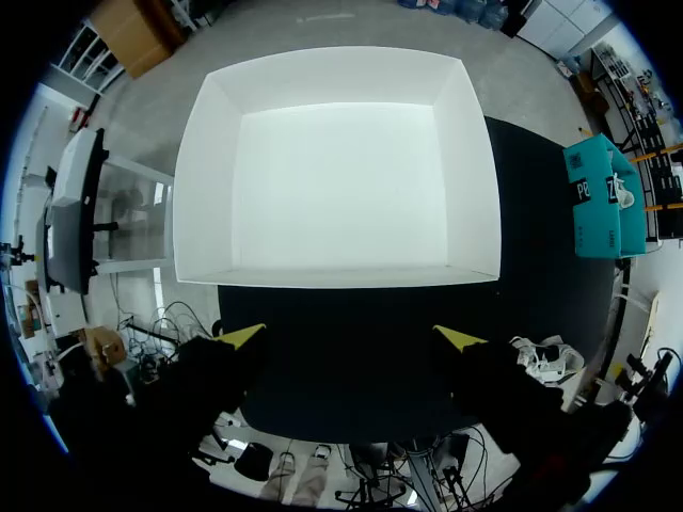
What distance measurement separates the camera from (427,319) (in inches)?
13.89

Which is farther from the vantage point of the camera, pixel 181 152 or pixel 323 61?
pixel 323 61

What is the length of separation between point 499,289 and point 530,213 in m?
0.18

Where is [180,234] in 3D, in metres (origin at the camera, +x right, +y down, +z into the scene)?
(-0.203, -0.021, 0.221)

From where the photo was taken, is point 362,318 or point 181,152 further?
point 362,318

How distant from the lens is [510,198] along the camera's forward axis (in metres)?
0.35

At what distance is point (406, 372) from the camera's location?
0.35 m

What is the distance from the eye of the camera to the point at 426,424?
358 millimetres

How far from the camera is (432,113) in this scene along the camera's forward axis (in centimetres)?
34.1

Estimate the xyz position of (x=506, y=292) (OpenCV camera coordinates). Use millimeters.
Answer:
(309, 81, 350)

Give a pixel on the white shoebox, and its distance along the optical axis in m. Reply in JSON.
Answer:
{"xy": [203, 182], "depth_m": 0.264}

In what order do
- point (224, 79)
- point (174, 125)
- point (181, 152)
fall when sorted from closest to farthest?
point (181, 152), point (224, 79), point (174, 125)

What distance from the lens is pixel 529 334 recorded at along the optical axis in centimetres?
35.1

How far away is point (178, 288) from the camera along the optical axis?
1.15m

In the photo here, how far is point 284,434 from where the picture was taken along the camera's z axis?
14.32 inches

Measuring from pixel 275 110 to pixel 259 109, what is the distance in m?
0.03

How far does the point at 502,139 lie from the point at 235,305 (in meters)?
0.62

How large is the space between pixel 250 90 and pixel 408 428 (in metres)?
0.72
